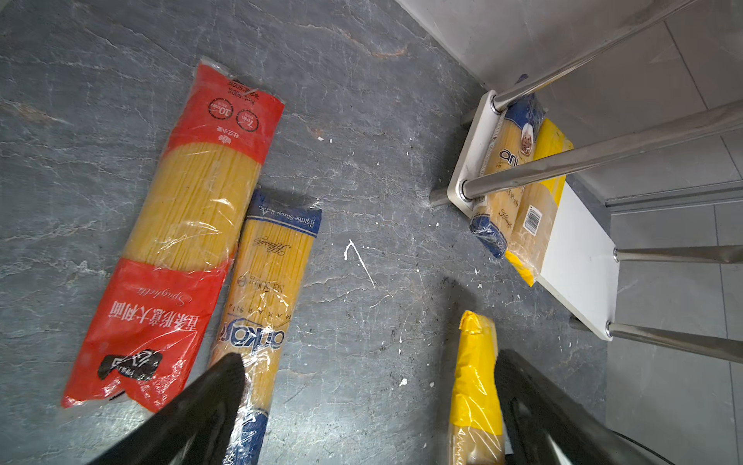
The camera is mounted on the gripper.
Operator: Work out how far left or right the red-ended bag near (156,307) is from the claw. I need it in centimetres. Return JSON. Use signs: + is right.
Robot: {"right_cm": -17.2}
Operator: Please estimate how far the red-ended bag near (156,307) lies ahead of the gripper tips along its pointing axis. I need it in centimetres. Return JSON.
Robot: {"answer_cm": 10.0}
